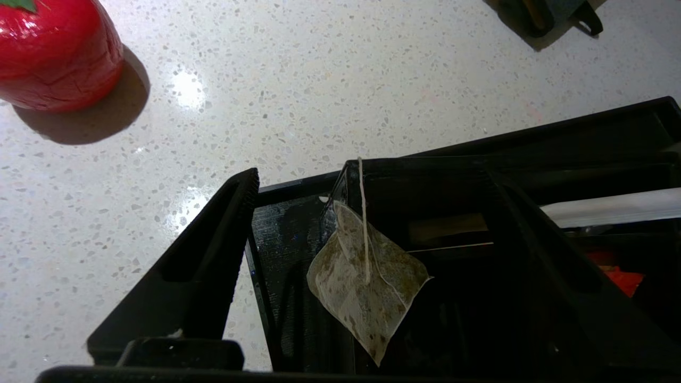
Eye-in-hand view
range to the grey-green tea bag located at x=367, y=282: 4.5 inches
3D dist the box located at x=415, y=164 to the grey-green tea bag located at x=367, y=282: 2.1 inches
straight-line distance point x=418, y=31 to point x=200, y=73: 6.5 inches
distance from camera to the box located at x=415, y=164: 5.4 inches
viewer distance to point x=200, y=73: 8.9 inches
nearest to cam (point x=418, y=31|point x=72, y=157): Point x=72, y=157
distance between point x=59, y=154 and point x=72, y=157: 0.3 inches
